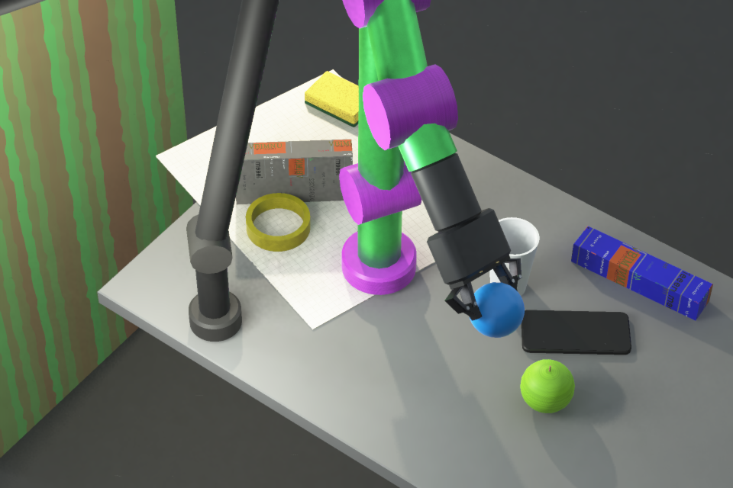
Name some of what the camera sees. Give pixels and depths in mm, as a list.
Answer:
- box (294, 169): 2632 mm
- phone (576, 332): 2518 mm

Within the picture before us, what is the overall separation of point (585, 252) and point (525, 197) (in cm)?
16.0

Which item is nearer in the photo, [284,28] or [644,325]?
[644,325]

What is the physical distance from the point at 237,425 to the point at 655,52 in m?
1.323

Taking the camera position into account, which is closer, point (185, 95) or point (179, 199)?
point (179, 199)

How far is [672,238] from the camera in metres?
3.619

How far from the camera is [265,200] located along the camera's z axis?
2.657 metres

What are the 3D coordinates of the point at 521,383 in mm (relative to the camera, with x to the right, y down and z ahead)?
(205, 185, 2421)

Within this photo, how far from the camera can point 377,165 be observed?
7.879 feet

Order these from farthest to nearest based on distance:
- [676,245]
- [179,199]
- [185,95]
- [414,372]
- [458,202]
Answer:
1. [185,95]
2. [676,245]
3. [179,199]
4. [414,372]
5. [458,202]

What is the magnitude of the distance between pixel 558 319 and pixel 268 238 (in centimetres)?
42.8

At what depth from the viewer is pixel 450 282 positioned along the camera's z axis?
84.65 inches

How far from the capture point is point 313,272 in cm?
259.5

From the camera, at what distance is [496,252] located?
2181 millimetres

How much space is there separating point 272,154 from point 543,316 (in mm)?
452

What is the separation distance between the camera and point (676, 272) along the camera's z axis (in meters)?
2.552

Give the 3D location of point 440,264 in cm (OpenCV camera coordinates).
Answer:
(8.7, 2.4, 215.0)

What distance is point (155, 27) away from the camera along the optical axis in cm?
302.8
